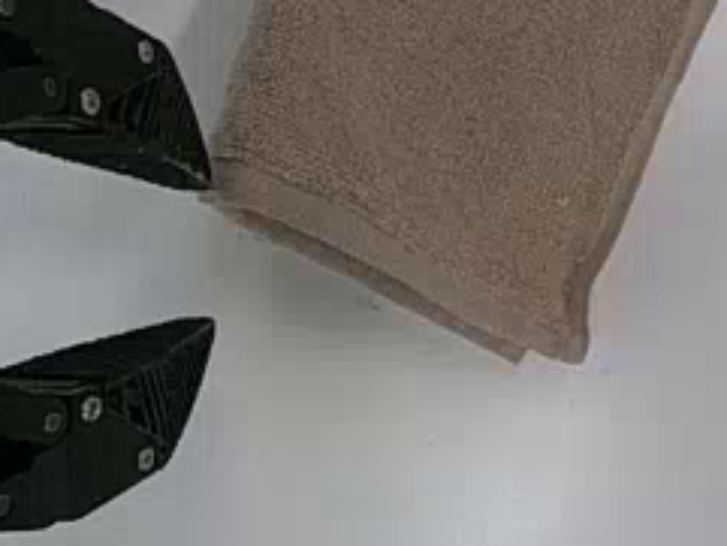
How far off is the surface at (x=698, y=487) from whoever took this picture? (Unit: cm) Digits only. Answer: 30.0
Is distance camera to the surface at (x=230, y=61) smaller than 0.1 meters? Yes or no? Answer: no
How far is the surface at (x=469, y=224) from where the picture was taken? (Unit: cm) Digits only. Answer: 24.8
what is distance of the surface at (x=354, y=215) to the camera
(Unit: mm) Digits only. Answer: 234
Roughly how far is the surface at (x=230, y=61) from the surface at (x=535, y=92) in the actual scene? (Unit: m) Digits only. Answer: 0.115
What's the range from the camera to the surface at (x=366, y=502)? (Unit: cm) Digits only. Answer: 26.7
